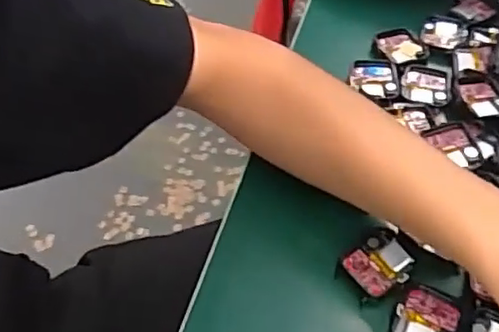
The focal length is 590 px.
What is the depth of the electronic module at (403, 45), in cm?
50.2
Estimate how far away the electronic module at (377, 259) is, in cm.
36.1
